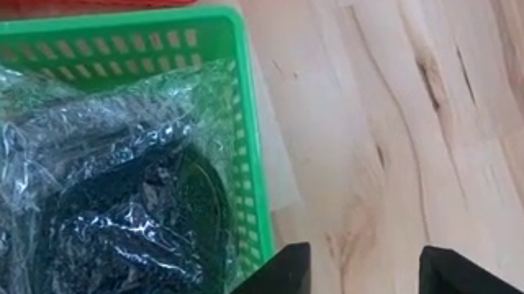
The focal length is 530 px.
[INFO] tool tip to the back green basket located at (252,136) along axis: 10.0 cm
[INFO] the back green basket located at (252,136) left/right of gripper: Left
